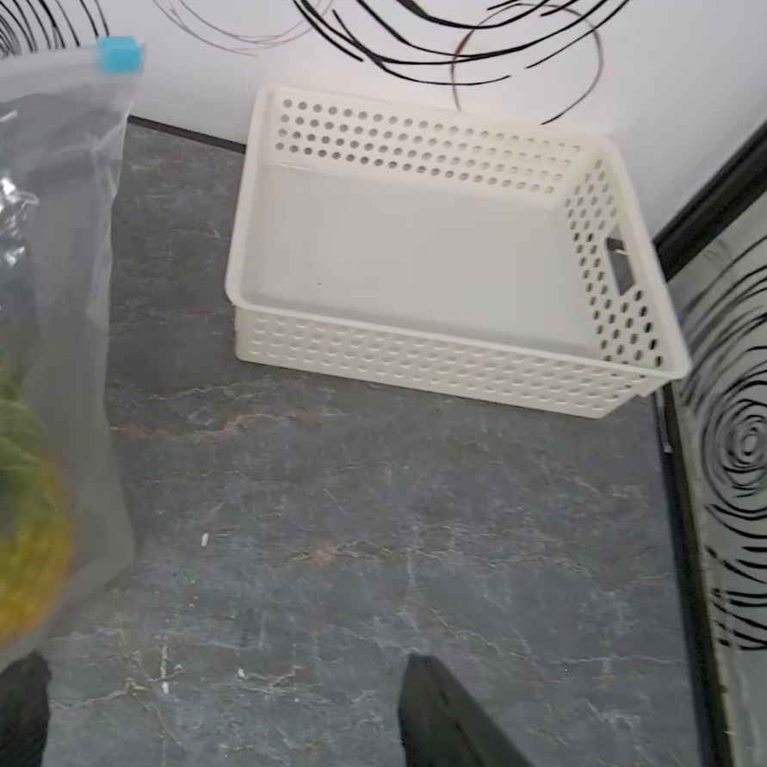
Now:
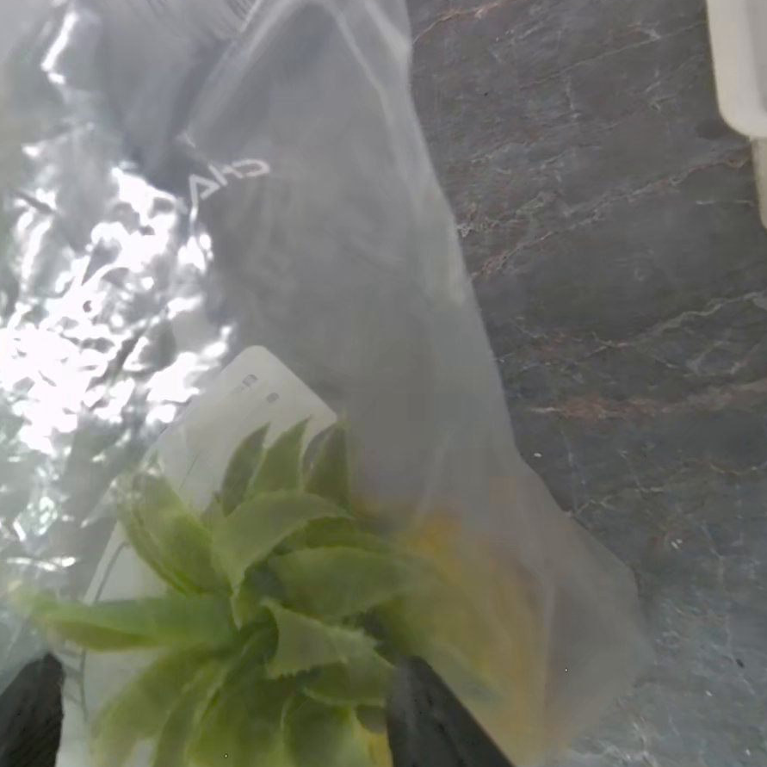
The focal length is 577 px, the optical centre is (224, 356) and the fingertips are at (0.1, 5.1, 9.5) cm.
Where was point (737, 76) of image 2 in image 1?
[235, 272]
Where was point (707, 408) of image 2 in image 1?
[191, 441]
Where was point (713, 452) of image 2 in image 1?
[188, 464]
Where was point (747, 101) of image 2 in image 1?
[236, 287]
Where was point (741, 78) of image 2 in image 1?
[236, 274]
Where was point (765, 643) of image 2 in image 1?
[187, 564]
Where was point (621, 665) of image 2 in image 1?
[116, 574]
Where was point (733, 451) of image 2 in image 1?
[197, 465]
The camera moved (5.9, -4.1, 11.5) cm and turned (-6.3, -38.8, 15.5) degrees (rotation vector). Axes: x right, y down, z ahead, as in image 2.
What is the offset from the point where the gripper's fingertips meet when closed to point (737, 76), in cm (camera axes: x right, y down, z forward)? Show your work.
Same point in image 1: (235, 272)
Lens distortion: small
Corrected for the turn = (235, 272) rotated by (6.3, 38.8, -15.5) degrees = (661, 105)
Parallax in x = 661 − 737 = -76 px
Pixels from centre = 661 − 224 = 437 px
Depth = (focal length × move right − pixels from centre × move ahead) ÷ parallax = (577 × 5.9 − 437 × 11.5) ÷ (-76) = (3404.3 − 5025.5) ÷ (-76) = -1621.2 ÷ (-76) = 21.3 cm
Right of the camera ≈ 19.0 cm
Down from the camera ≈ -9.7 cm
From the fingertips = (right, down, depth) − fingertips = (19.0, -9.7, 21.3) − (0.1, 5.1, 9.5) = (18.9, -14.8, 11.8) cm
Between the fingers? no
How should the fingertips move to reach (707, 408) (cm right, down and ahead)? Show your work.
Same point in image 1: (191, 441)
Lens distortion: small, but non-square pixels can throw off triangulation
Depth by eye ≈ 25.2 cm
Right of the camera ≈ 21.2 cm
Down from the camera ≈ 2.1 cm
From the fingertips = (right, down, depth) − fingertips = (21.2, 2.1, 25.2) − (0.1, 5.1, 9.5) = (21.1, -3.0, 15.7) cm
Between the fingers? no
